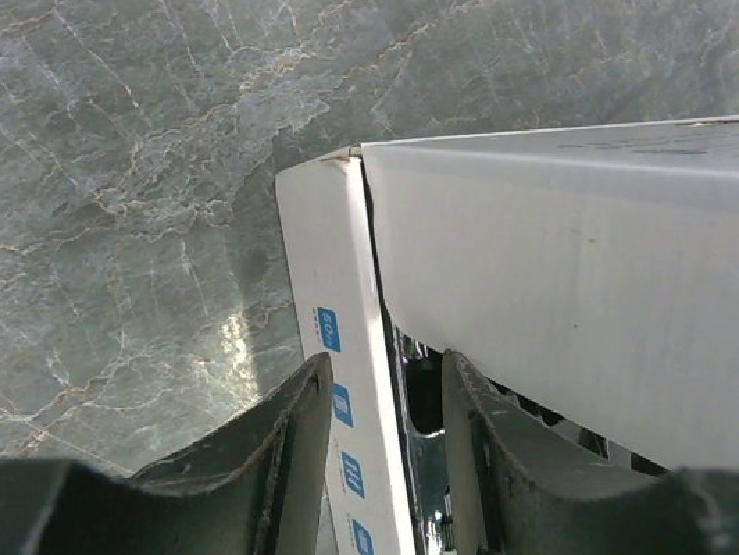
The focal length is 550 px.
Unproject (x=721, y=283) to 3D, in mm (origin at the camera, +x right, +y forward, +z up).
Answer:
(55, 82, -1)

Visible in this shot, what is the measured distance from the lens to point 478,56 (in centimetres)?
27.1

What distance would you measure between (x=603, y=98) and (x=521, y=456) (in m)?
0.307

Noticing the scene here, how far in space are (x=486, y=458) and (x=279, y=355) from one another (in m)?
0.149

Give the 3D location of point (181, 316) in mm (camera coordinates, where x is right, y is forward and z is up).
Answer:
(-69, 202, -14)

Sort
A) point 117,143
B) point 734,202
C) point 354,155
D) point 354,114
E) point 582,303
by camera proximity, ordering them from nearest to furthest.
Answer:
1. point 734,202
2. point 582,303
3. point 354,155
4. point 117,143
5. point 354,114

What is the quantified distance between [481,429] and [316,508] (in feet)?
0.145

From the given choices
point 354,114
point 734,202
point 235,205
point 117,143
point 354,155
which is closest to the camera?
point 734,202

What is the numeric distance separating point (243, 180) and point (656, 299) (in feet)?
0.526

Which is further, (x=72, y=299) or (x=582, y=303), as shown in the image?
(x=72, y=299)

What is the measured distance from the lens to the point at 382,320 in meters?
0.174

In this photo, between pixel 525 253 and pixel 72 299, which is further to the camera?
pixel 72 299

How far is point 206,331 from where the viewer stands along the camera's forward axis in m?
0.207

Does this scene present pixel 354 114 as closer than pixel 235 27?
No

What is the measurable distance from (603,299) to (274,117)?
15.7 centimetres

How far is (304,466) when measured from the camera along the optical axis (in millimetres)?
101

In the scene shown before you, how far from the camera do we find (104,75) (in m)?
0.186

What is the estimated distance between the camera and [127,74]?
189 mm

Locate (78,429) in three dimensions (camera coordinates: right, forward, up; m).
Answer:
(-0.099, 0.186, -0.051)

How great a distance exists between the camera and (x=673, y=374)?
9.1 cm

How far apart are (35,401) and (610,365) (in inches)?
6.87

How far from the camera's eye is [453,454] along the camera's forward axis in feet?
0.375

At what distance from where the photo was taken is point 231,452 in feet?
0.271
